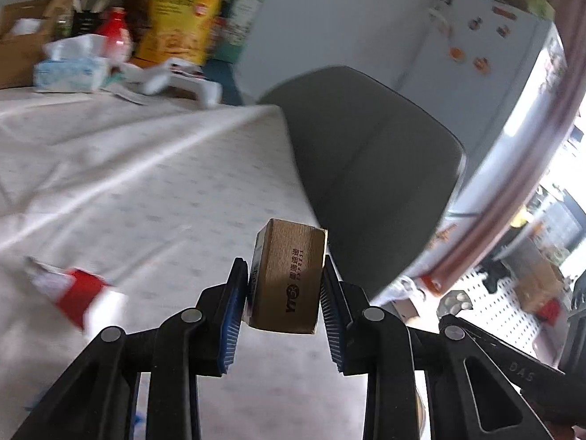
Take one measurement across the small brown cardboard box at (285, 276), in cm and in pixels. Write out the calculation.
Actual span ≈ 4.3 cm
Edges: (279, 332), (292, 222)
Span in pixels = √((292 − 279)² + (332 − 222)²) = 111 px
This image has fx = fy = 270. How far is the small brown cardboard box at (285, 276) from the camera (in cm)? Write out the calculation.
Distance from the camera = focal length × actual span ÷ span in pixels = 270 × 4.3 ÷ 111 = 10.5 cm
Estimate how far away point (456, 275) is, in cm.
118.8
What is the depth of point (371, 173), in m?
0.50
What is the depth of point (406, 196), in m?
0.42
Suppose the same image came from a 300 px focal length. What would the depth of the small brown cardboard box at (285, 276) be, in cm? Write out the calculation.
Distance from the camera = focal length × actual span ÷ span in pixels = 300 × 4.3 ÷ 111 = 11.6 cm
